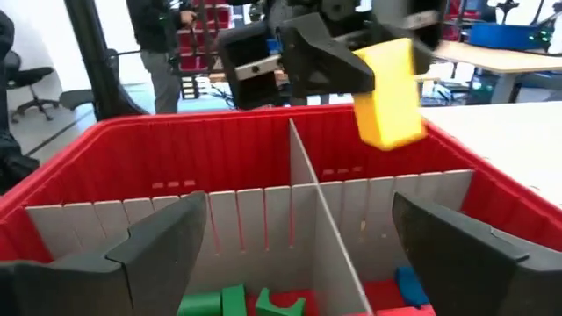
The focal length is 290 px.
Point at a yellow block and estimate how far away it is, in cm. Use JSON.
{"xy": [389, 118], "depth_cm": 18.0}
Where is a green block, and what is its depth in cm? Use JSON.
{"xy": [233, 293], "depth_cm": 38.3}
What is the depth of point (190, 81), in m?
2.417
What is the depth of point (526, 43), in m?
2.344
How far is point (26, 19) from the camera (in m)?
3.272
